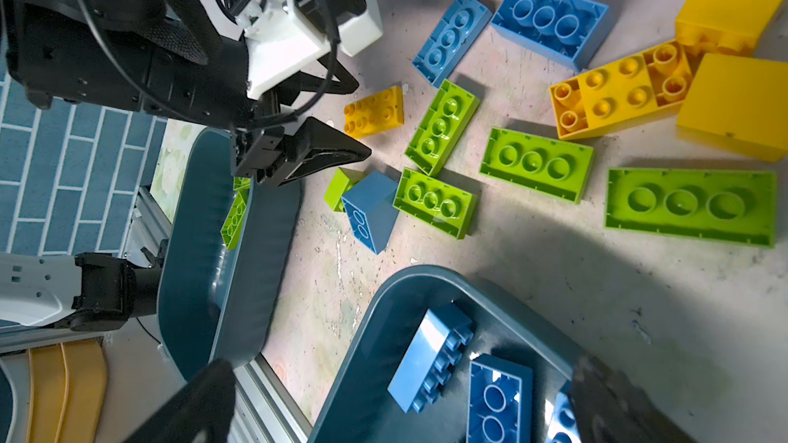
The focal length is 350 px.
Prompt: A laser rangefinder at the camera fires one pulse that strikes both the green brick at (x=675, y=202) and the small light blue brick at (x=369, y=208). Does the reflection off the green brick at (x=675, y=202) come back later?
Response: no

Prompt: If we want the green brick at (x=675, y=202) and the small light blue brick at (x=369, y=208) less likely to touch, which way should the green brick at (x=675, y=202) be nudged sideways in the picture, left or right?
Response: right

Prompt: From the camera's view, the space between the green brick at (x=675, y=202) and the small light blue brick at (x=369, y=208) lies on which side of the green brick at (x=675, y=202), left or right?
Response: left

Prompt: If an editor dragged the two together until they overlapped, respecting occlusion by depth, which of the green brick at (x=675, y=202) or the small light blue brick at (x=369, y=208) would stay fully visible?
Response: the green brick

